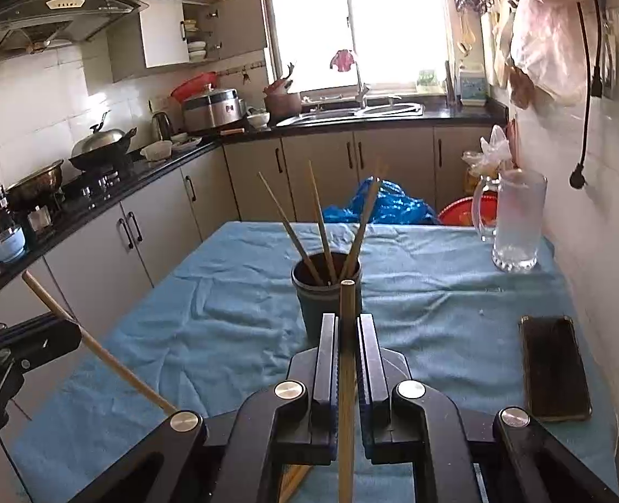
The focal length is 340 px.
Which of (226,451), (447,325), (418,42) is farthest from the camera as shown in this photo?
(418,42)

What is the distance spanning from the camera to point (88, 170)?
126.3cm

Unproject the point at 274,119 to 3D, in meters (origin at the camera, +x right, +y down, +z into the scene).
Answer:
(-0.215, -0.770, 1.861)

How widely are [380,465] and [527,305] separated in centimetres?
30.3

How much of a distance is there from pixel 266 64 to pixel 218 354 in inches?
79.84

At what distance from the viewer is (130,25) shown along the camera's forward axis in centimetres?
129.0

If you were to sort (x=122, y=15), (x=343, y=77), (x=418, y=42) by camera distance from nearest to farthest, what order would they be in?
1. (x=122, y=15)
2. (x=418, y=42)
3. (x=343, y=77)

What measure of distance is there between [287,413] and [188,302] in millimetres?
517

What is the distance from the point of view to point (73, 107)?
1.29m

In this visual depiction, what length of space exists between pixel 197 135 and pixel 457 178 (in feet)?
4.50

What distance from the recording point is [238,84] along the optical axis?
2.05 meters

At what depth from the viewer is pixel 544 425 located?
0.25 metres

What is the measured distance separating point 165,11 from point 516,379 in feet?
6.95

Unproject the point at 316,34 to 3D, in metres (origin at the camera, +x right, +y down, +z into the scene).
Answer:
(0.015, -1.388, 1.836)

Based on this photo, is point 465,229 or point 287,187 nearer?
point 465,229

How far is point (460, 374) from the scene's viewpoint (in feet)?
1.11

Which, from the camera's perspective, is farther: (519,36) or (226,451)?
(519,36)

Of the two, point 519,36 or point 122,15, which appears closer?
point 519,36

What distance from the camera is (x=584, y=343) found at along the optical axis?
30.5 centimetres

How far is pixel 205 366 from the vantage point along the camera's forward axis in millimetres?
416

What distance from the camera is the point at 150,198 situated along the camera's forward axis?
1.28 meters

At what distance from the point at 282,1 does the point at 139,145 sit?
1311 mm

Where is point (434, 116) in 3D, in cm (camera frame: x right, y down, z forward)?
(54.6, -59.7, 132.8)
